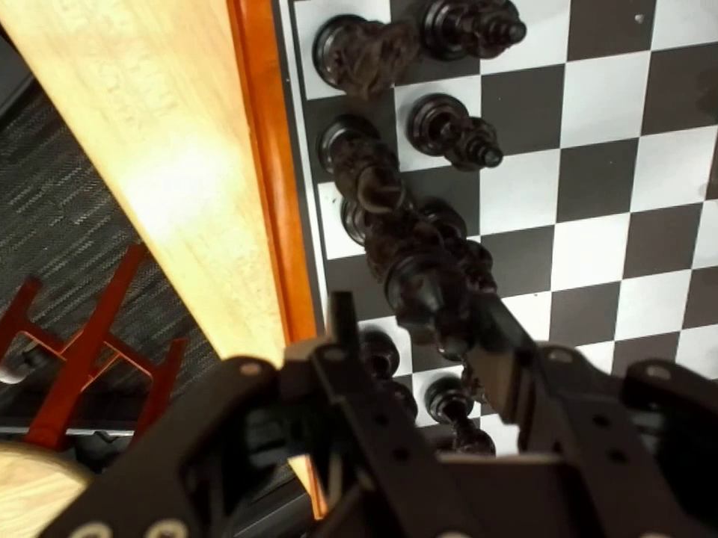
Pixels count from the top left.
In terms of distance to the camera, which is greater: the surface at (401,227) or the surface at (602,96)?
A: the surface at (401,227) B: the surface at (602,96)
B
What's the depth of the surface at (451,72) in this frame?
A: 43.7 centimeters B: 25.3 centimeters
B
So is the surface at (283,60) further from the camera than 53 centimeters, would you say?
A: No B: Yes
A
